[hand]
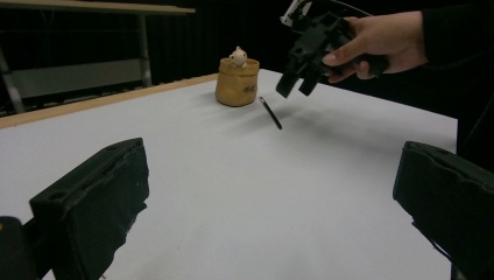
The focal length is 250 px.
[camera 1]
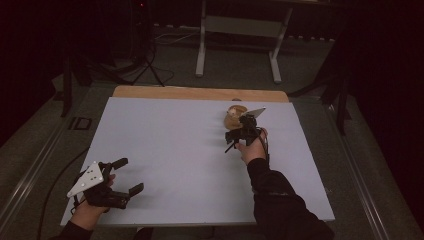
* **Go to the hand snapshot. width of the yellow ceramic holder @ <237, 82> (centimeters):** 7.4
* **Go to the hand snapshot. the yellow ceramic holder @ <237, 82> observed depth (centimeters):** 46.1
